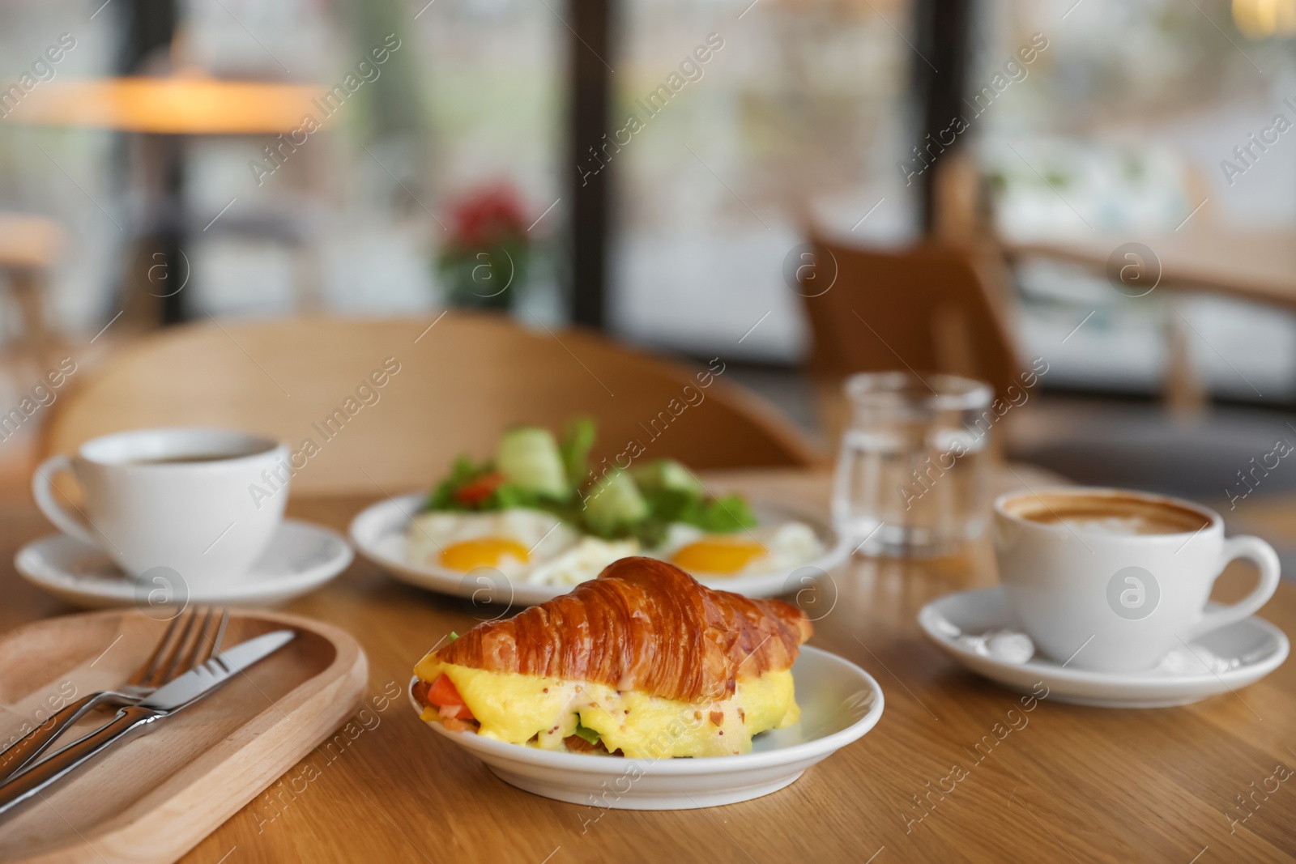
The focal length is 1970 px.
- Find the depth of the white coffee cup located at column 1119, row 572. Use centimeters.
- approximately 78.4 centimeters
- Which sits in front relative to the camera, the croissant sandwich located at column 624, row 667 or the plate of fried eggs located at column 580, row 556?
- the croissant sandwich
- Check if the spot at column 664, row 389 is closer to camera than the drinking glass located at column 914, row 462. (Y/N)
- N
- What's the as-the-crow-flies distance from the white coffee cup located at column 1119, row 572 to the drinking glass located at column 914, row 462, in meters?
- approximately 0.244 meters
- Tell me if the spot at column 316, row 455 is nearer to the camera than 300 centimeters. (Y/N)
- Y
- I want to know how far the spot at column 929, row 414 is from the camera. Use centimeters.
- approximately 102.4 centimeters
